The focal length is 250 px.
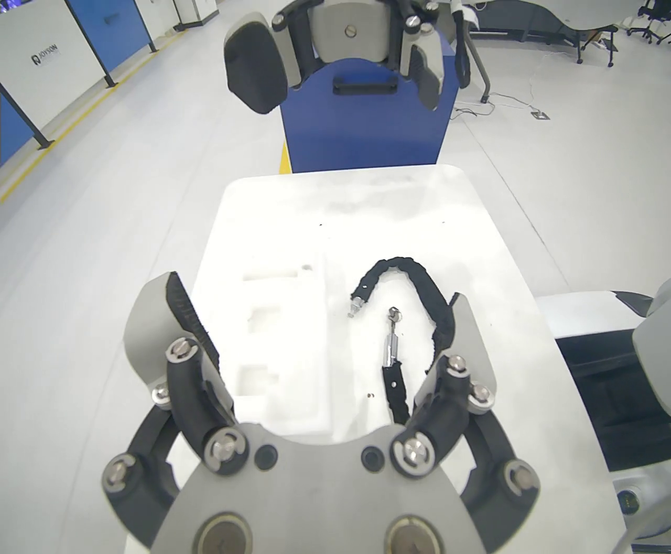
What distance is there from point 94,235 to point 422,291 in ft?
6.238

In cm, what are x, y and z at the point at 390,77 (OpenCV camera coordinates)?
(14.8, -43.4, 51.7)

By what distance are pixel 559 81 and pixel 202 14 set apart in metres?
5.806

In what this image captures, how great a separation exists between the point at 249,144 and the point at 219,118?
1.927 feet

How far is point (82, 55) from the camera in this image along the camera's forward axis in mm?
2547

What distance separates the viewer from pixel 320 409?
303 mm

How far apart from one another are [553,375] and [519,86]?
3119 millimetres

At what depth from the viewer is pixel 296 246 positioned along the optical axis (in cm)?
46.1

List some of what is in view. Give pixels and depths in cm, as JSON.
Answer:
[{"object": "key", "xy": [393, 318], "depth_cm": 39.5}]

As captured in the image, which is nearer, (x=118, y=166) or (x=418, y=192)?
(x=418, y=192)

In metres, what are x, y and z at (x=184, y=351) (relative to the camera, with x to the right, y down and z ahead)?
(-0.045, 0.023, 0.081)

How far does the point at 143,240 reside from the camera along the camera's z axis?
140.9 cm

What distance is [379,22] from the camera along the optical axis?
154 millimetres

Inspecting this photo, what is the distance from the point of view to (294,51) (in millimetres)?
177

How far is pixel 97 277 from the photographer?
1287 mm

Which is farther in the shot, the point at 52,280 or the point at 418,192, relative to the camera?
the point at 52,280

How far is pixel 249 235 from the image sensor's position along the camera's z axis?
534mm

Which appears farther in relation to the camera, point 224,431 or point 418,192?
point 418,192
